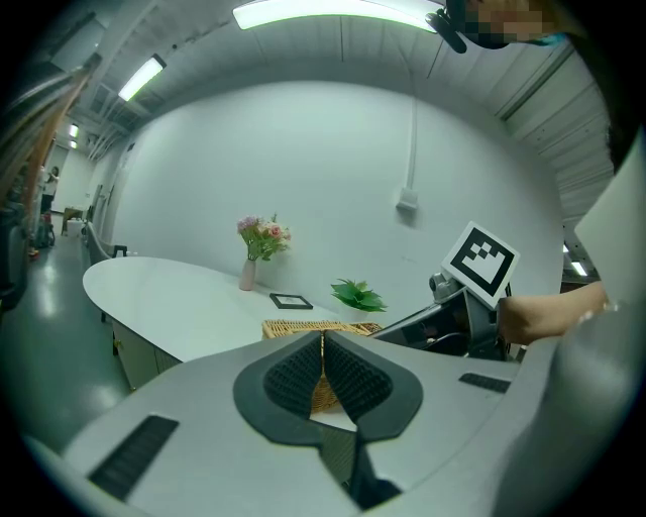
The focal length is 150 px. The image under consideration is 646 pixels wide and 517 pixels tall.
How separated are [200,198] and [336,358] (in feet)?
3.791

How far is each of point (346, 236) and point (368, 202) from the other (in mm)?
202

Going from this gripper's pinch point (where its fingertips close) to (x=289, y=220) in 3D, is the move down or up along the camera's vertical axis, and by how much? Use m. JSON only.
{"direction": "up", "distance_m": 0.235}

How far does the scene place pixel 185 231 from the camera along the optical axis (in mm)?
795

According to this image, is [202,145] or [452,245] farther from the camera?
[202,145]

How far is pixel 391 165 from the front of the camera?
0.689 meters

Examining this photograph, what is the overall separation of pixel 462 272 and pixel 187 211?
128.8 cm

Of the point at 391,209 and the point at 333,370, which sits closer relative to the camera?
the point at 333,370

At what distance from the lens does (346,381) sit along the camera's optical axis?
7.4cm

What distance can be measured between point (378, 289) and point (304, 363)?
663 mm

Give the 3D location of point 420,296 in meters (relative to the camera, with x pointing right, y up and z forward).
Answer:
(0.474, -0.190, 0.661)

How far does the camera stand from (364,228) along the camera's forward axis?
694mm

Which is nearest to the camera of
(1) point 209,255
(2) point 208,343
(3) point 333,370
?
(3) point 333,370

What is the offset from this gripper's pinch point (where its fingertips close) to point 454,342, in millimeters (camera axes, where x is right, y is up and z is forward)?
(128, -35, 6)

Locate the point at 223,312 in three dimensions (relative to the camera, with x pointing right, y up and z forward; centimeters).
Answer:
(-28.7, -15.8, 37.9)

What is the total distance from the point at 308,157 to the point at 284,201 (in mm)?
281

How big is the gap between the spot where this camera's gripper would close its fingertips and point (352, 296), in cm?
38.7

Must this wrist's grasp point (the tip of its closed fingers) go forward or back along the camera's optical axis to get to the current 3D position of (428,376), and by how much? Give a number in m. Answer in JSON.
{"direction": "back", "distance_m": 0.065}

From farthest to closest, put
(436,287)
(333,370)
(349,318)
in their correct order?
(349,318) → (436,287) → (333,370)

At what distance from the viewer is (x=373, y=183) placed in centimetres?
69.4

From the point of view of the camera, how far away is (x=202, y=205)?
786mm

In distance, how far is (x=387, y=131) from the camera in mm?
695

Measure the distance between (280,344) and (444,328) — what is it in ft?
0.503

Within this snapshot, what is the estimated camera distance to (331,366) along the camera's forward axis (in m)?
0.094

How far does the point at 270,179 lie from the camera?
2.441ft

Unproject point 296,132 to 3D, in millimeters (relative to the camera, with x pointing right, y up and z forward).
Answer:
(-159, 733, 740)
